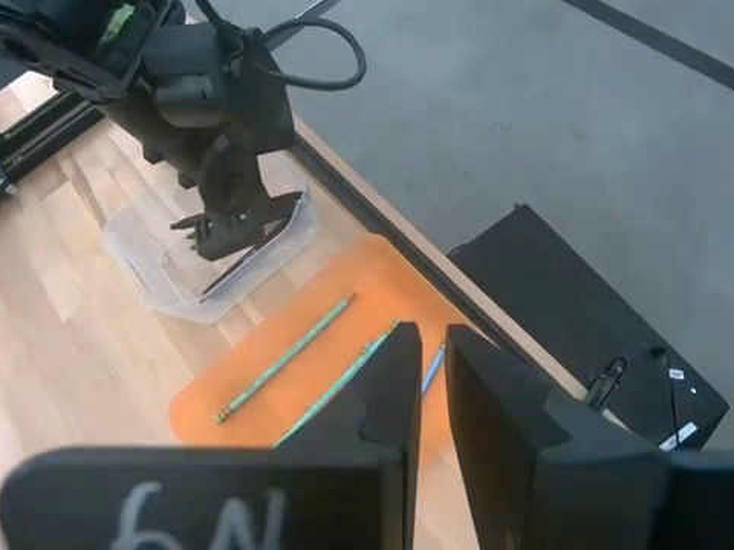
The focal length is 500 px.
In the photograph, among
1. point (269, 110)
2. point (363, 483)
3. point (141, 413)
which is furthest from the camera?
point (141, 413)

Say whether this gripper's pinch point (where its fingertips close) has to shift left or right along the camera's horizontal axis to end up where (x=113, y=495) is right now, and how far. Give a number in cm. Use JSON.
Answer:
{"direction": "left", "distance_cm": 3.0}

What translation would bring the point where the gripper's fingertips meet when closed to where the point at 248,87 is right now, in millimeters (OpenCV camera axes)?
(-88, -137, 205)

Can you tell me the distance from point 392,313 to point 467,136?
1207mm

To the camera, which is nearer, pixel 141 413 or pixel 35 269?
pixel 141 413

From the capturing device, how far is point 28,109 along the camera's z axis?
2.421 feet

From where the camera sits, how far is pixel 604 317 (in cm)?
77.7

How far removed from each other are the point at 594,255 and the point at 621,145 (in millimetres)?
372

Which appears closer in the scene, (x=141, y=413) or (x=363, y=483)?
(x=363, y=483)

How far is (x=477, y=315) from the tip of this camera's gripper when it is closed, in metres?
0.37

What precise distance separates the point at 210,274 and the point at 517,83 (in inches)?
54.46

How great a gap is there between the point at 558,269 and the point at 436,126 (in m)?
0.92

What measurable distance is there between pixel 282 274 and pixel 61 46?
306 millimetres

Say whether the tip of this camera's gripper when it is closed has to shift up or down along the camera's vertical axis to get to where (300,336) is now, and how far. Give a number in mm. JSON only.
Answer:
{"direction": "down", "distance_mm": 46}

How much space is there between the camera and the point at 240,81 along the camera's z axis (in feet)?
1.01

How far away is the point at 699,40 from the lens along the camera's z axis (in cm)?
151.0

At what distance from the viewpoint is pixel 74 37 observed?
283mm

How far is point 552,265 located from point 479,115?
906 mm

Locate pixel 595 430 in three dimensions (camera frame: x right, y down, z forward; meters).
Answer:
(0.029, 0.020, 0.063)

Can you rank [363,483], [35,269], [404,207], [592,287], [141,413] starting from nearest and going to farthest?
[363,483]
[141,413]
[35,269]
[592,287]
[404,207]

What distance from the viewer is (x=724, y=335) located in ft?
3.85

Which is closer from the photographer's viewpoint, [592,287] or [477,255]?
[592,287]

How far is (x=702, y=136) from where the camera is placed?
138.6 cm

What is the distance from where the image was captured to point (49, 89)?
29.35 inches

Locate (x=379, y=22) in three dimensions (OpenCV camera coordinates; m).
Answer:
(0.051, -0.952, 1.844)

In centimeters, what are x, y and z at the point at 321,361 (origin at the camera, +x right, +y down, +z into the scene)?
(-4.4, 8.6, 49.5)

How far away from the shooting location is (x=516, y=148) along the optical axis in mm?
1507
